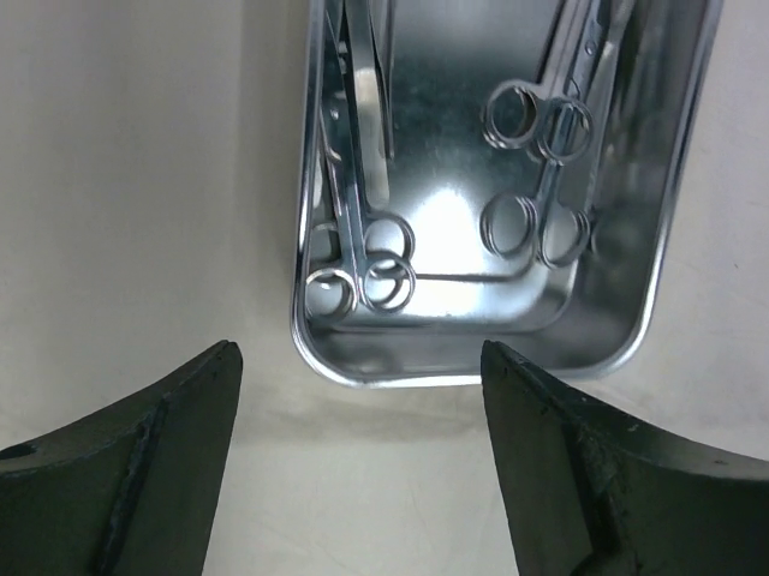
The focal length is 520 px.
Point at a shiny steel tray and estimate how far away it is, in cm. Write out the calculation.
Pixel: (501, 108)
Endpoints: (300, 193), (674, 193)
Size in pixels = 674 − 300 = 374 px
True size ≈ 16.3 cm
Distance = focal length × true size ÷ size in pixels = 520 × 16.3 ÷ 374 = 22.7 cm
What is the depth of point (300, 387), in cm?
24.0
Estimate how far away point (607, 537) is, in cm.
7.4
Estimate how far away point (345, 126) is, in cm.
21.7
